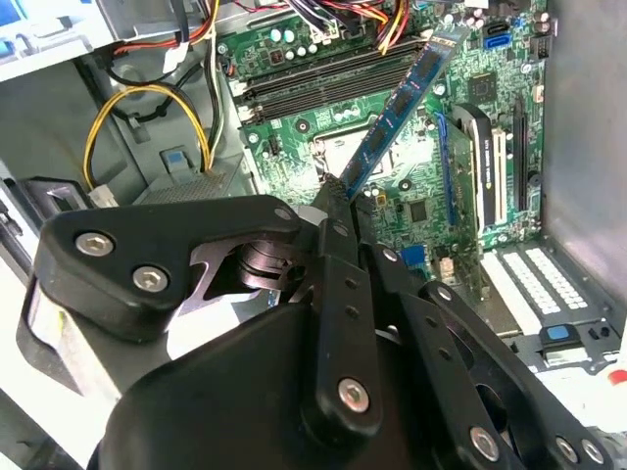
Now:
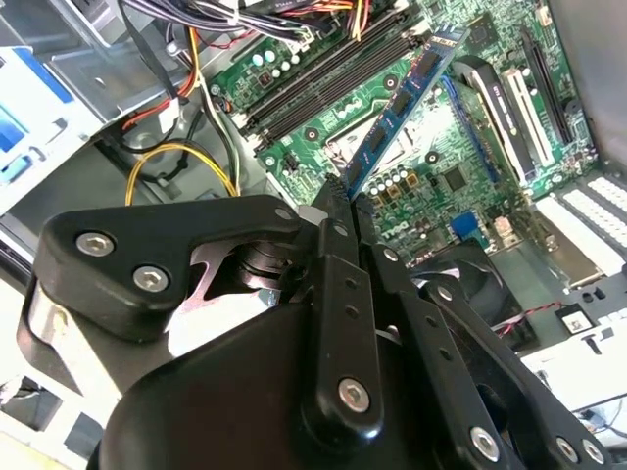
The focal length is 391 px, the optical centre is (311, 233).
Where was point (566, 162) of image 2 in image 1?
[514, 226]
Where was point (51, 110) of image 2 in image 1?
[63, 4]
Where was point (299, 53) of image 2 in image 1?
[319, 44]
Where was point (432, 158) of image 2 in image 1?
[405, 185]
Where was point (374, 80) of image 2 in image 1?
[378, 96]
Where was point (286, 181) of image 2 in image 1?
[262, 163]
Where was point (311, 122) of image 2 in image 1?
[305, 114]
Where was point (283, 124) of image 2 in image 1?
[279, 107]
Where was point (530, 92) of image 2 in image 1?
[507, 155]
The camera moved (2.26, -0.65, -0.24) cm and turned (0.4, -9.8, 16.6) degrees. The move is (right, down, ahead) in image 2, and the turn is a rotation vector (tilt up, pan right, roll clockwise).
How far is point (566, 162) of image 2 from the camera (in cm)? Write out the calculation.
In image 1: (514, 226)
Lens distortion: small
Without the rotation = (514, 226) rotated by (-0.4, 9.8, -16.6) degrees = (595, 154)
Parallax in x = 595 - 566 = 29 px
Pixels from centre = 595 - 311 = 284 px
Depth = (focal length * move right - pixels from centre * move ahead) / parallax = (391 * 2.26 - 284 * (-0.24)) / 29 = (883.66 - (-68.16)) / 29 = 951.82 / 29 = 32.8 cm
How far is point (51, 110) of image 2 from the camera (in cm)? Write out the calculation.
In image 1: (63, 4)
Lens distortion: small
Without the rotation = (63, 4) rotated by (-0.4, 9.8, -16.6) degrees = (101, 93)
Parallax in x = 101 - 51 = 50 px
Pixels from centre = 101 - 311 = -210 px
Depth = (focal length * move right - pixels from centre * move ahead) / parallax = (391 * 2.26 - (-210) * (-0.24)) / 50 = (883.66 - 50.4) / 50 = 833.26 / 50 = 16.7 cm
